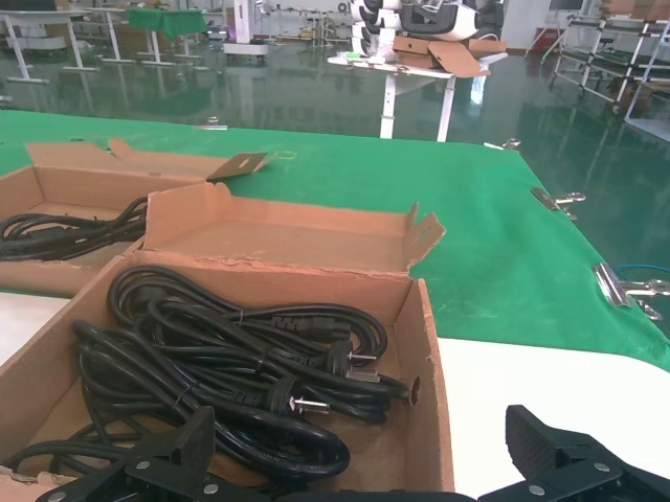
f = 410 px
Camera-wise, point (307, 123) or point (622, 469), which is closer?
point (622, 469)

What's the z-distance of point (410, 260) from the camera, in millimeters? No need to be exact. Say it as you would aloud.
three hundred thirty-nine millimetres

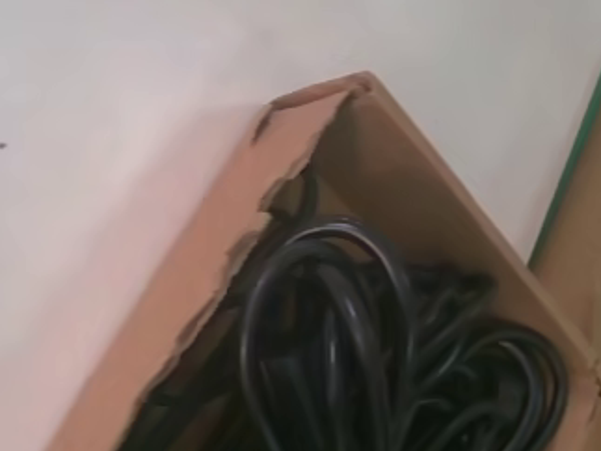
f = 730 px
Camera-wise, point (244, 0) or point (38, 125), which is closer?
point (38, 125)

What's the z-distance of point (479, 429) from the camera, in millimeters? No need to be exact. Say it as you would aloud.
two hundred seventy-one millimetres

